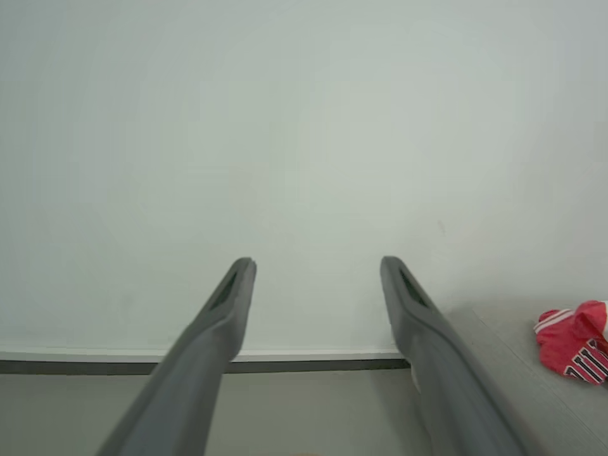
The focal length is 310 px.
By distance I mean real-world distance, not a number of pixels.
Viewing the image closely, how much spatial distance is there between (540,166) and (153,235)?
2.679ft

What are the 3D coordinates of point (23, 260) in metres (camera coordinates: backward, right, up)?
(-0.506, -0.470, -0.054)

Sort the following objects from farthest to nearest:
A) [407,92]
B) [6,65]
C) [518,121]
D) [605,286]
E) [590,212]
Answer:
[605,286], [590,212], [518,121], [407,92], [6,65]

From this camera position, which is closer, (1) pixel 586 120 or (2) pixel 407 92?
(2) pixel 407 92

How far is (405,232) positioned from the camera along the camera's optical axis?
26.29 inches

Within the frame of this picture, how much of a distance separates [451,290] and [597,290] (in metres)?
0.596

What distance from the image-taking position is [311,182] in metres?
0.569

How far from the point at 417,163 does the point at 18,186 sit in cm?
67.2

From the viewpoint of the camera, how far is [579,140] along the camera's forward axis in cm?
66.3

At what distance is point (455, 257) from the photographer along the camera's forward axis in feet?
2.408

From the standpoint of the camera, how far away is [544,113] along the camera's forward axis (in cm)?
61.6

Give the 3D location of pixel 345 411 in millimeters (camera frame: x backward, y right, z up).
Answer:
(-697, 97, -429)

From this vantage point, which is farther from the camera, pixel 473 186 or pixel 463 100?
pixel 473 186

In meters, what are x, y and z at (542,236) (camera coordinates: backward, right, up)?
(-0.771, 0.615, -0.021)

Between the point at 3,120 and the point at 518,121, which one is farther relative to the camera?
the point at 518,121

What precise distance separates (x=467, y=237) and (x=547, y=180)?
0.223 metres

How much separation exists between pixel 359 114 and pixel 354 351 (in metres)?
0.578

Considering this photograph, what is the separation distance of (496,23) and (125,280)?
2.609 ft

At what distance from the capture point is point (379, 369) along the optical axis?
842 mm

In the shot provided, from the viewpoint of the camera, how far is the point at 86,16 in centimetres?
40.2

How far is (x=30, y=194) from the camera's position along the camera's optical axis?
470mm

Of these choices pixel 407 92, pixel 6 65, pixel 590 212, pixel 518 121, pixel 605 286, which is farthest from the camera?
pixel 605 286

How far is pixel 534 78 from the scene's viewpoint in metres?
0.577
